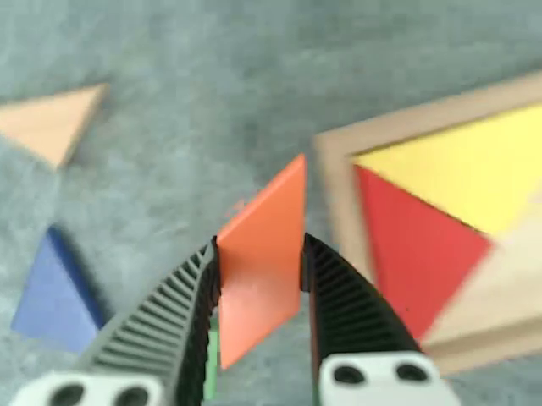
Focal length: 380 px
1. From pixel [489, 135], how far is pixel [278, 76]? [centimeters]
7.6 cm
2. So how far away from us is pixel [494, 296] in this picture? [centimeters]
16.0 cm
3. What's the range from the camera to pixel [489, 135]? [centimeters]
13.4 cm
